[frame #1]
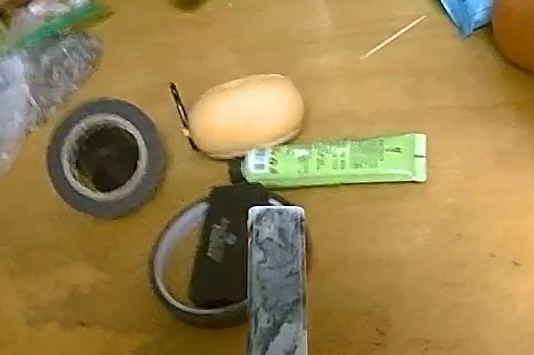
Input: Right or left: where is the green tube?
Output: Right.
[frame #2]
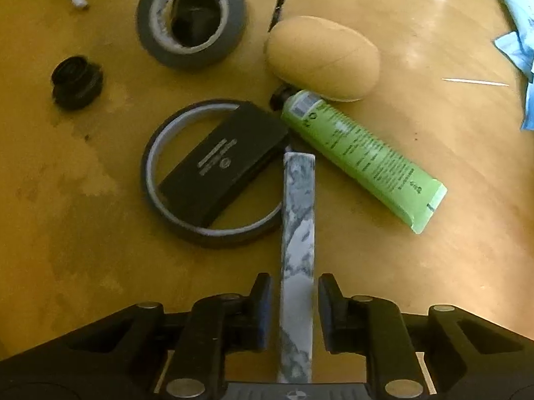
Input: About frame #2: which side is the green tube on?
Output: Right.
